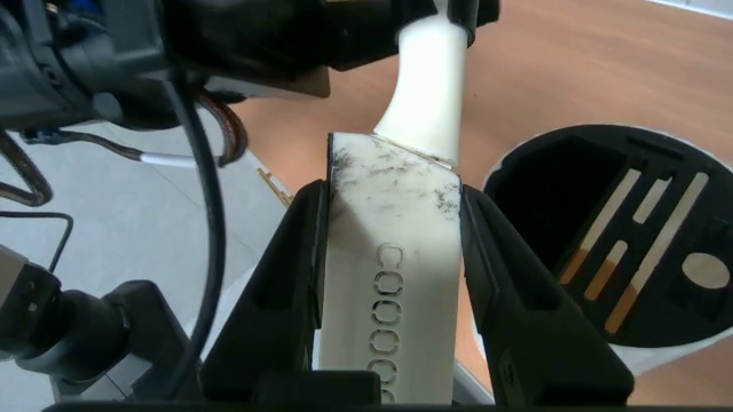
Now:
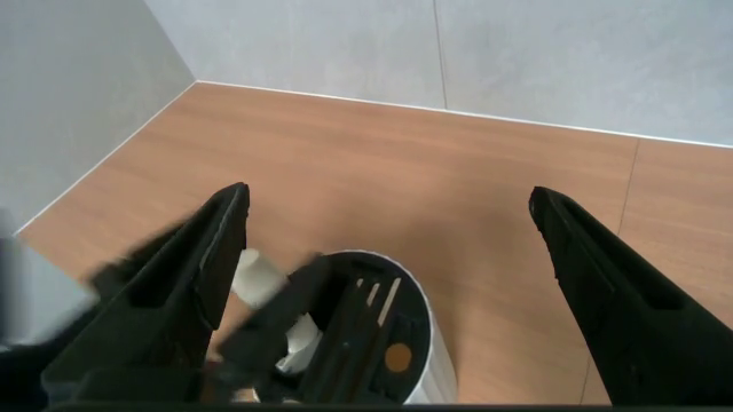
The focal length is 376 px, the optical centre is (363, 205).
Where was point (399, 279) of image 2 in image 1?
[704, 177]
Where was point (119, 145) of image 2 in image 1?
out of view
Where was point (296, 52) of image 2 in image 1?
out of view
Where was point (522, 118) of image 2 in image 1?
out of view
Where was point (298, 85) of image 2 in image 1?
out of view
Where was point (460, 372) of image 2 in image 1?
hidden
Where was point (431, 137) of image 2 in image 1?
[651, 40]
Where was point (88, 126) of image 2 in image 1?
out of view
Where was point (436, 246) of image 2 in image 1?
hidden
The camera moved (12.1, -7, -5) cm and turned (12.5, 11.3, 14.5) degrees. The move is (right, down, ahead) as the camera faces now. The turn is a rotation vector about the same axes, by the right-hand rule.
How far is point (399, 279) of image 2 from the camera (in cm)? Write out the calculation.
In image 1: (704, 177)
Lens distortion: small
With the camera's turn undone = (704, 177) rotated by (-12.5, -11.3, -14.5) degrees = (580, 193)
Disparity in x = 580 - 399 = 181 px
Pixels from centre = 580 - 363 = 217 px
Depth = (focal length × move right - pixels from centre × move ahead) / disparity = (376 × 12.1 - 217 × (-5)) / 181 = (4549.6 - (-1085)) / 181 = 5634.6 / 181 = 31.1 cm
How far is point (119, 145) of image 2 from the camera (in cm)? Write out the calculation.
In image 1: out of view, so can't triangulate
Depth by eye ≈ 100.6 cm
